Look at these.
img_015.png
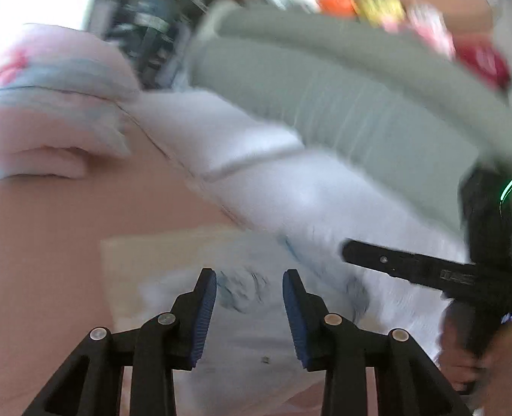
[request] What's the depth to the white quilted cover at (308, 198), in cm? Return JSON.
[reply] {"answer_cm": 52.0}
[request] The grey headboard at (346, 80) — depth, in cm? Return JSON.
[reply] {"answer_cm": 67.3}
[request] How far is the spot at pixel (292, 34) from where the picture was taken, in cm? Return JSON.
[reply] {"answer_cm": 75.6}
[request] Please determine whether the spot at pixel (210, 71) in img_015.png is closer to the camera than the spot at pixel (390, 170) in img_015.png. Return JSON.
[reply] {"answer": false}
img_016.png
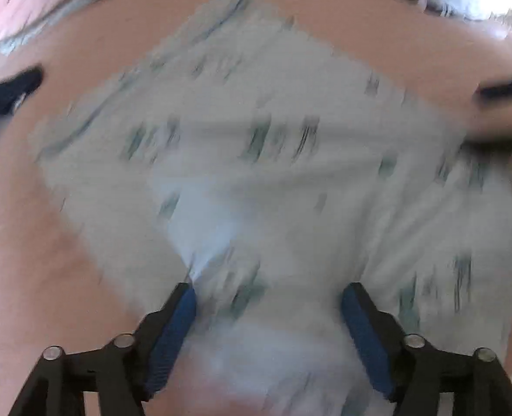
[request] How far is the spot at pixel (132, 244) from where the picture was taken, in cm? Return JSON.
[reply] {"answer_cm": 14.8}
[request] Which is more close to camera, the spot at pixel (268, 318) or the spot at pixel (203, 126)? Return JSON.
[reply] {"answer": "spot at pixel (268, 318)"}
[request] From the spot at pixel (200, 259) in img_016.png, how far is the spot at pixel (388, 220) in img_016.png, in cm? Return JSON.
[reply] {"answer_cm": 10.8}
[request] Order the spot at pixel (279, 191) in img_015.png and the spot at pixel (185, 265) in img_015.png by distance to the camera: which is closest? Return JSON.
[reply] {"answer": "spot at pixel (185, 265) in img_015.png"}
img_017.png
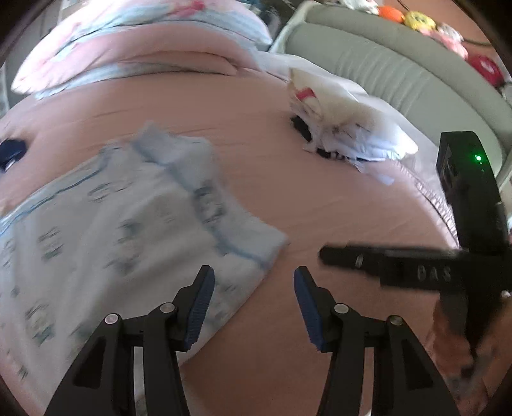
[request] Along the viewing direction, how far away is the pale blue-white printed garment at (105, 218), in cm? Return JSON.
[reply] {"answer_cm": 15.0}
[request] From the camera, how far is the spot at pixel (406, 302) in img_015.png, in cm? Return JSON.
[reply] {"answer_cm": 32.0}
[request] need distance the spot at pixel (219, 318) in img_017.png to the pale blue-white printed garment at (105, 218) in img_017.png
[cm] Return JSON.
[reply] {"answer_cm": 13.7}
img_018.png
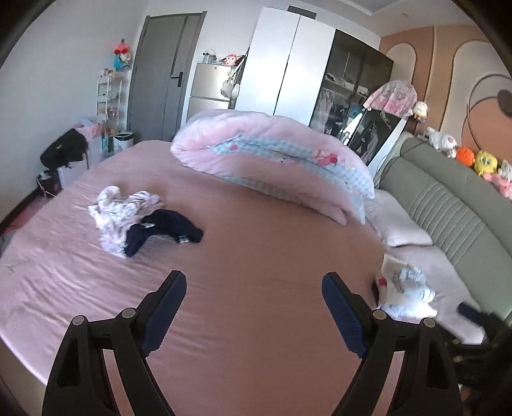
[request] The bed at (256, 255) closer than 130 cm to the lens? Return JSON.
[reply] {"answer": true}
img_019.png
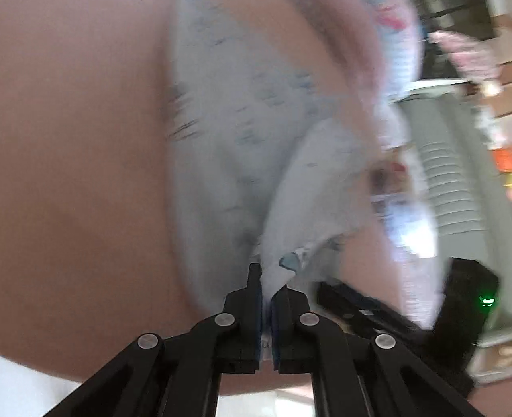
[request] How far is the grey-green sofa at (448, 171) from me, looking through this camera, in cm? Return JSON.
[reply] {"answer_cm": 104.6}
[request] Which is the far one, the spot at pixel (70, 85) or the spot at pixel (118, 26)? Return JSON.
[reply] {"answer": "spot at pixel (118, 26)"}
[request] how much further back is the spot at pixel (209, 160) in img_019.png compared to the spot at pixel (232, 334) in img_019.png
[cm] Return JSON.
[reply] {"answer_cm": 8.4}
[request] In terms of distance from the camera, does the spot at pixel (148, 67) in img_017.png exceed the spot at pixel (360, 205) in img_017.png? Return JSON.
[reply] {"answer": true}
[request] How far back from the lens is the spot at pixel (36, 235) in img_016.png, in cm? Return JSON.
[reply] {"answer_cm": 16.4}
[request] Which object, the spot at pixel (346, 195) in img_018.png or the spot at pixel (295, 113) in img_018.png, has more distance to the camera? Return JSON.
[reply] {"answer": "spot at pixel (295, 113) in img_018.png"}
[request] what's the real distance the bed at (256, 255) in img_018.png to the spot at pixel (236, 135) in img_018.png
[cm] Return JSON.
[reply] {"answer_cm": 50.9}
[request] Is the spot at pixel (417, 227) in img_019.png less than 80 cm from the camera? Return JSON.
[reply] {"answer": true}
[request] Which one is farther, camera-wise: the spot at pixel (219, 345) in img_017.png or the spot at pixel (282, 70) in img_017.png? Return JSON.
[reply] {"answer": "spot at pixel (282, 70) in img_017.png"}
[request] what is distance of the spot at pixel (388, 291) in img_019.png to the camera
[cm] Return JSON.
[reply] {"answer_cm": 46.9}
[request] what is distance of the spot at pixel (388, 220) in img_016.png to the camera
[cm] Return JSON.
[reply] {"answer_cm": 14.3}
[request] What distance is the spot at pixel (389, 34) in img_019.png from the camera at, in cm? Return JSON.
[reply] {"answer_cm": 60.2}
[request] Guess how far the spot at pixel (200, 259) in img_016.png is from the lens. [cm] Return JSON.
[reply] {"answer_cm": 14.0}
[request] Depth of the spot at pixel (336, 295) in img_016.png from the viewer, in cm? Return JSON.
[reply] {"answer_cm": 12.8}
